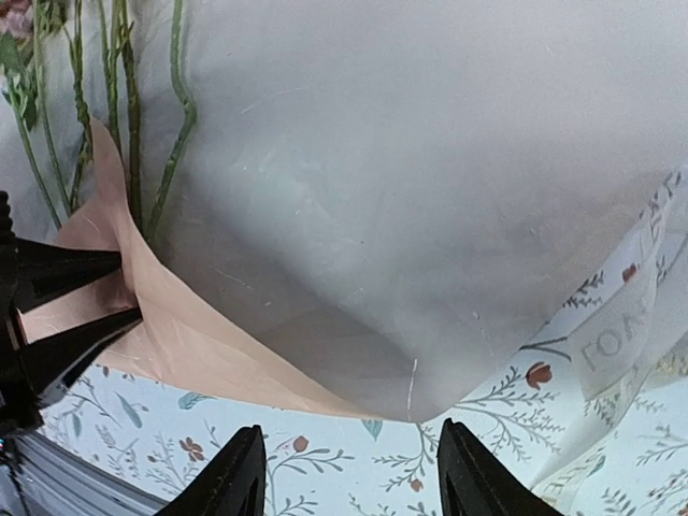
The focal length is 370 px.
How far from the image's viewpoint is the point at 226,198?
172 mm

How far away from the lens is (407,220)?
0.147 meters

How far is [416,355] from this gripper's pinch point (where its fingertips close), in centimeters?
6.3

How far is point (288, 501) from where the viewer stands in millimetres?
173

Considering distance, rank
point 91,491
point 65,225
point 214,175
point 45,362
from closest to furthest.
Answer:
point 45,362, point 214,175, point 65,225, point 91,491

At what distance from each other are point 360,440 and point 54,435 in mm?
329

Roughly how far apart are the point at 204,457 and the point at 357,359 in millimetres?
123

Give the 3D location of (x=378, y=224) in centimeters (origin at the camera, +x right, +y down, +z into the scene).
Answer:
(1.4, -1.3, 15.1)

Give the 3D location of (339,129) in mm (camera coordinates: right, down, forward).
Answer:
(-3, -55, 153)

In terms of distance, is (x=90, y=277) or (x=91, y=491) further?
(x=91, y=491)

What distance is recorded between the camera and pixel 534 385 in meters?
0.134

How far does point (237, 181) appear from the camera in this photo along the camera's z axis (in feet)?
0.556

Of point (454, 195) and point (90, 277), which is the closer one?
point (454, 195)

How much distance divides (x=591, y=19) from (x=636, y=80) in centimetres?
3.4

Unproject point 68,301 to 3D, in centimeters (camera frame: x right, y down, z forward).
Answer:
(-20.3, 3.3, 21.3)

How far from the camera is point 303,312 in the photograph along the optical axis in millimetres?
163

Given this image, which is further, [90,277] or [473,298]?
[90,277]

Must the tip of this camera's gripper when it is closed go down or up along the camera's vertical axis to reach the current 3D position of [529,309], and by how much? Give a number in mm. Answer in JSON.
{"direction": "up", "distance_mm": 31}

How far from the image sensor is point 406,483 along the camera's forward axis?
0.153 metres

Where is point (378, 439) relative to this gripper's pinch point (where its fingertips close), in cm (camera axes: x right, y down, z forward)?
(1.4, 3.3, 6.3)

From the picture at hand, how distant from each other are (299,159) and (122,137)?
0.129 metres

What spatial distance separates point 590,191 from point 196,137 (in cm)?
18.9

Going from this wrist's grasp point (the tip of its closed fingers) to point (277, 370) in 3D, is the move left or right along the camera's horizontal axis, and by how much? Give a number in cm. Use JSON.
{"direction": "left", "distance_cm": 3.2}

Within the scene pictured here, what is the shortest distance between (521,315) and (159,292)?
0.169 meters

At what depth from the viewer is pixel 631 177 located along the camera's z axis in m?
0.118

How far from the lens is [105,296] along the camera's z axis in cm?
19.9

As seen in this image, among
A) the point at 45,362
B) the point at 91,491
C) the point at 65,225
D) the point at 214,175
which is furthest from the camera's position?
the point at 91,491
